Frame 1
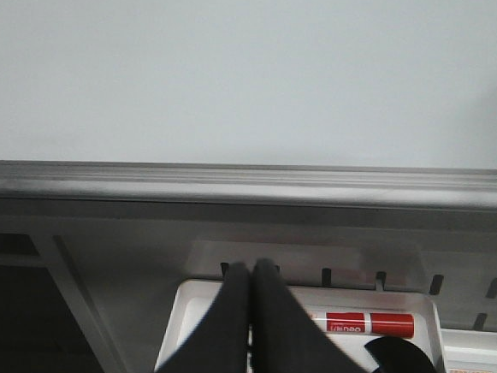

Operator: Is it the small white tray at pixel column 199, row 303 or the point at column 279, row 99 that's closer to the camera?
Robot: the point at column 279, row 99
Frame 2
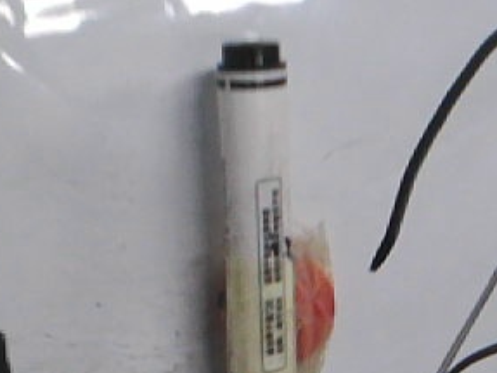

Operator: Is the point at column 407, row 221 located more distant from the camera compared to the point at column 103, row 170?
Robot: yes
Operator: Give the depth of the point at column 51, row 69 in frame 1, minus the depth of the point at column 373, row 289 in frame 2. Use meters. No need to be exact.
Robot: 0.03 m
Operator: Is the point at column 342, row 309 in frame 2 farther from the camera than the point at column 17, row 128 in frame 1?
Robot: no
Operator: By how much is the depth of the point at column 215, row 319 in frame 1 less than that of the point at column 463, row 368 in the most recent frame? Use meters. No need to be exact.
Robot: 0.16 m
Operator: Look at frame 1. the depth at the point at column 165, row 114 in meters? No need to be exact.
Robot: ~0.25 m
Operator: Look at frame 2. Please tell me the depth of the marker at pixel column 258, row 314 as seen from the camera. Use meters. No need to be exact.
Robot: ~0.19 m
